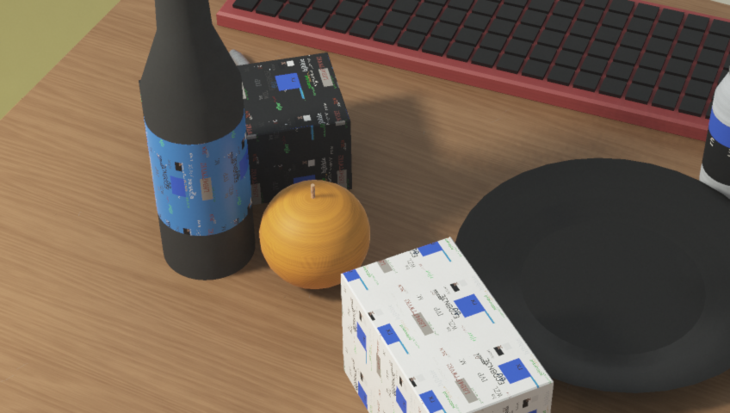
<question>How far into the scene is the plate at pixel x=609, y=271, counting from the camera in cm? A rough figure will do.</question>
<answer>Approx. 100 cm</answer>
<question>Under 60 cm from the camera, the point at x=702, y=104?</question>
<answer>No</answer>
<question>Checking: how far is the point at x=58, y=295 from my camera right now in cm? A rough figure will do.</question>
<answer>Approx. 99 cm</answer>
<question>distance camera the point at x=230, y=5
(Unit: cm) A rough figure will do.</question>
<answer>Approx. 119 cm</answer>
